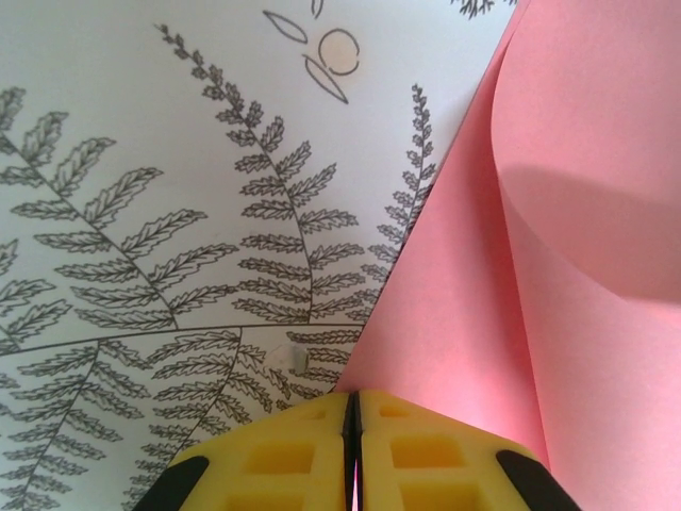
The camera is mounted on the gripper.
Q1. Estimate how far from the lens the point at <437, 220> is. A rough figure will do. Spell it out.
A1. Nine centimetres

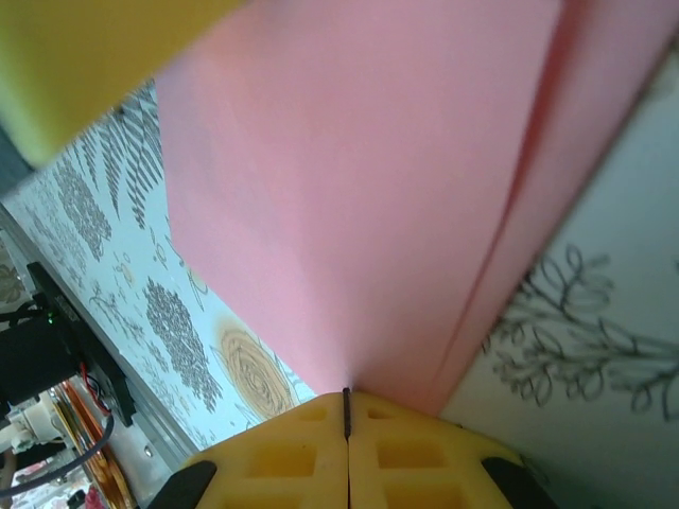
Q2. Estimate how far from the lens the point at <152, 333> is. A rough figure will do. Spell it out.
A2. Twenty centimetres

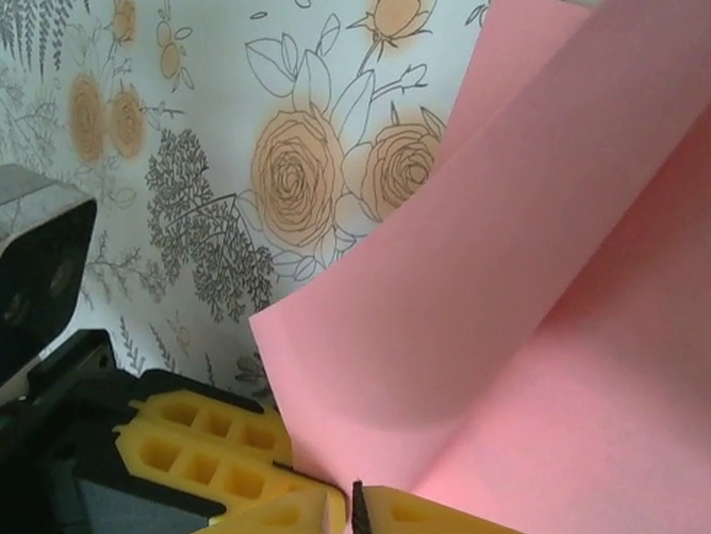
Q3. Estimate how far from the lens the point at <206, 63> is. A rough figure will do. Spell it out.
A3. Nineteen centimetres

